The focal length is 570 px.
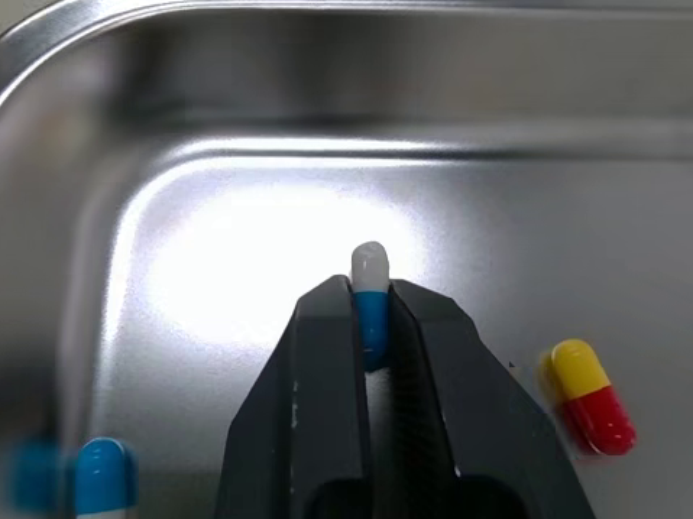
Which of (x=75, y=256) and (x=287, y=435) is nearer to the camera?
(x=287, y=435)

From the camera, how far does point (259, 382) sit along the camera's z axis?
0.239 feet

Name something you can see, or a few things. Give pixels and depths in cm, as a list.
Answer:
- blue-white capsule [368, 265]: 10.3 cm

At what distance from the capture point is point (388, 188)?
0.12 m

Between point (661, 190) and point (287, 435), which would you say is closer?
point (287, 435)

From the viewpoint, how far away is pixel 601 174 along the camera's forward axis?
0.13 metres

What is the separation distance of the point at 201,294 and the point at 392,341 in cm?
4.0

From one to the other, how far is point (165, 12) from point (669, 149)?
0.11m

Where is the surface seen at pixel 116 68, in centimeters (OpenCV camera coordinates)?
(-4.5, -3.7, 10.7)

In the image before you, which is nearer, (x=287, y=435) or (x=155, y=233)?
(x=287, y=435)

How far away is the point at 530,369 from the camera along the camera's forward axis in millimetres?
111

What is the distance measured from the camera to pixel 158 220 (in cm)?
11.6

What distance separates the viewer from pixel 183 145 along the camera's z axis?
12.1cm

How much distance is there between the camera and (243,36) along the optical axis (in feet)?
0.35

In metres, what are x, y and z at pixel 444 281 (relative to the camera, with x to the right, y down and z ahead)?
(0.020, 0.004, 0.116)

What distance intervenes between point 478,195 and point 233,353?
2.41 inches

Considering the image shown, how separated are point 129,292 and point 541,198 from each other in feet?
0.29

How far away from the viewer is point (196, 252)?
114mm
